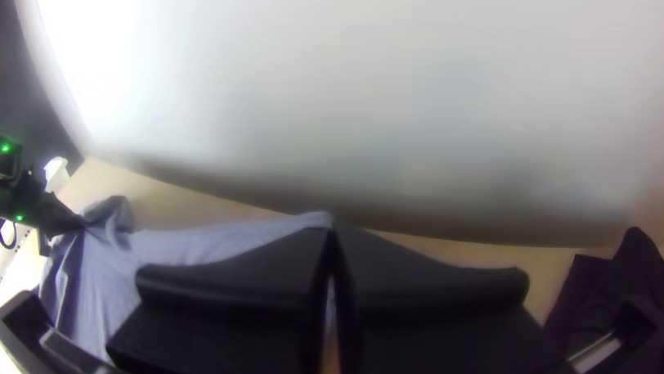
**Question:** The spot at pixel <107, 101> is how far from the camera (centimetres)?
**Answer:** About 55cm

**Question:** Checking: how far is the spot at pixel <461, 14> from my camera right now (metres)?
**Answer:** About 0.22m

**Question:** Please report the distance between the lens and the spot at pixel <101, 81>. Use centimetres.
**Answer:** About 50cm

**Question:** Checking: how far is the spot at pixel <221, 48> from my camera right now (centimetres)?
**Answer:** About 33cm

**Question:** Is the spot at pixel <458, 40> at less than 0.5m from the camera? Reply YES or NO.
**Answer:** YES

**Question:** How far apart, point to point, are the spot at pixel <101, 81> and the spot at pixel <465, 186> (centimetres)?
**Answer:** About 84cm

